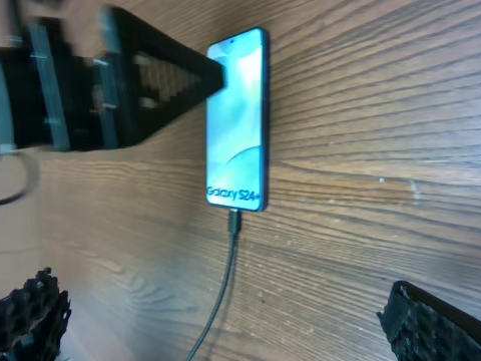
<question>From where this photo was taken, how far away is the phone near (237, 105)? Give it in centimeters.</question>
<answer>29.2 centimeters from the camera.</answer>
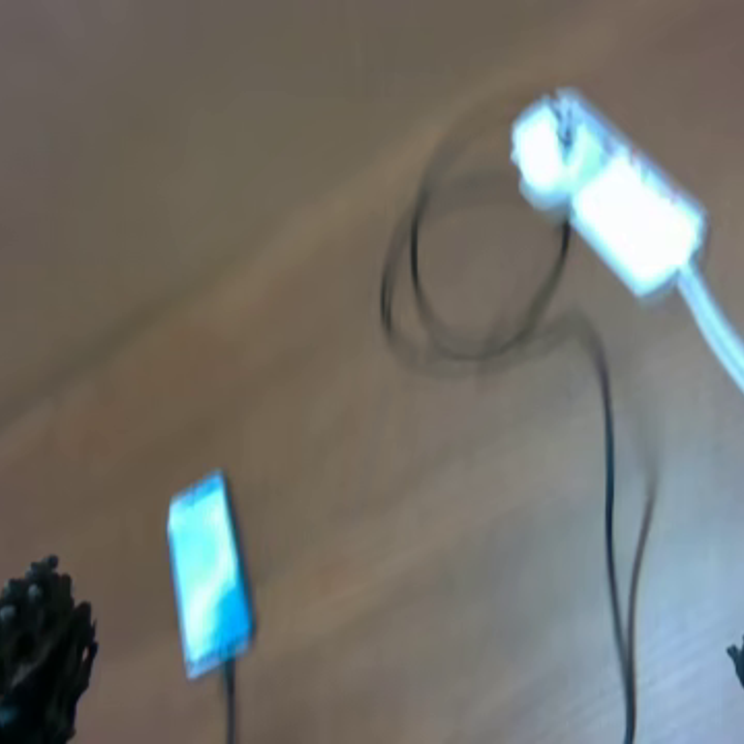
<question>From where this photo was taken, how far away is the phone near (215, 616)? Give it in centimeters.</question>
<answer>58.9 centimeters from the camera.</answer>
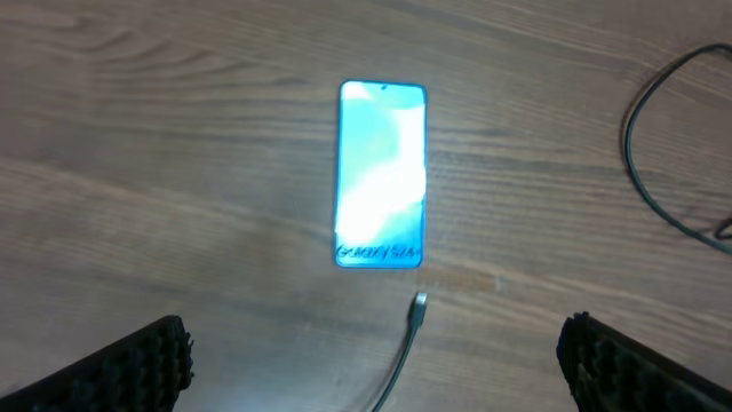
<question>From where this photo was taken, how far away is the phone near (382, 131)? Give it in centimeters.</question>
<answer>31.4 centimeters from the camera.</answer>
